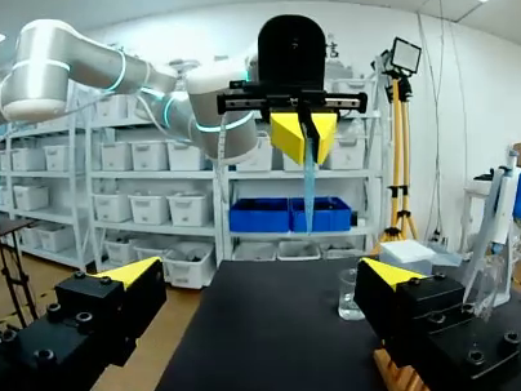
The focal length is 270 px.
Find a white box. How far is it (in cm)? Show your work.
Position in the image: (188, 207)
Opposite edges: (170, 209), (209, 209)
Apparent span = 209 - 170 = 39 px
Physical span: about 29.7 cm
Depth = focal length * physical span / apparent span = 270 * 29.7 / 39 = 205.6 cm
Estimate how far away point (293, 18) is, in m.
0.234
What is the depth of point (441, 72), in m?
2.297
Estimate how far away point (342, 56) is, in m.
2.357
